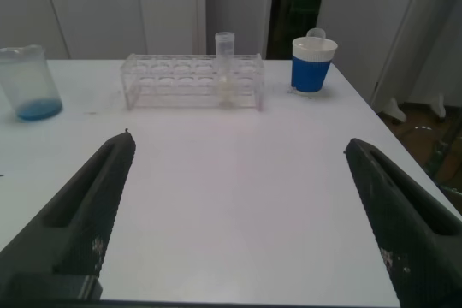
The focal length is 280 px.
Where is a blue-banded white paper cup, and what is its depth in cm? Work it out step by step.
Location: (315, 48)
Edges: (296, 91), (320, 29)
Size in the image = √((320 − 296)² + (91 − 29)²) = 66 px
Physical size ≈ 11.7 cm
Depth = focal length × physical size / size in the image = 280 × 11.7 / 66 = 49.6 cm
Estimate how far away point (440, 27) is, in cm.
154.3
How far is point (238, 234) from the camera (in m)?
0.292
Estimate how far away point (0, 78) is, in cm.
42.1
